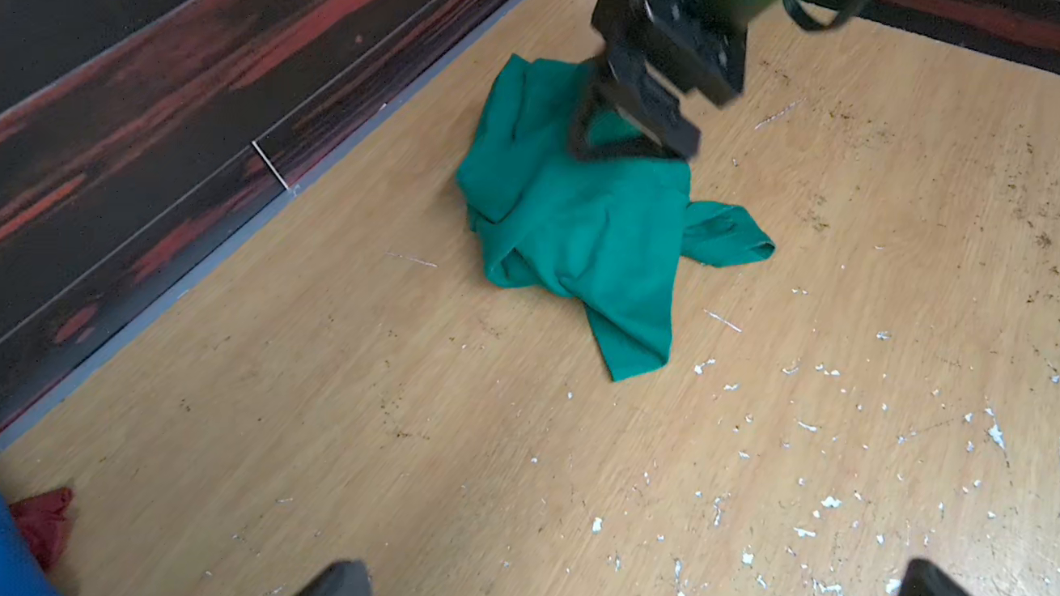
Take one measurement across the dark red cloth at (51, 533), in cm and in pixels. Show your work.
Real size: about 4.2 cm
Edges: (39, 495), (59, 556)
Size in pixels = sqrt((59 - 39)^2 + (556 - 495)^2) = 64 px
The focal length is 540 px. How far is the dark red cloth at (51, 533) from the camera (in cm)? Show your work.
Distance = focal length * real size / size in pixels = 540 * 4.2 / 64 = 35.4 cm
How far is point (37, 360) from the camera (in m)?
0.40
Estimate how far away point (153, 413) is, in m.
0.39
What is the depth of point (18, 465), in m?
0.38
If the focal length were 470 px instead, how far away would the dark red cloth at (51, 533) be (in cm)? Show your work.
Distance = focal length * real size / size in pixels = 470 * 4.2 / 64 = 30.8 cm
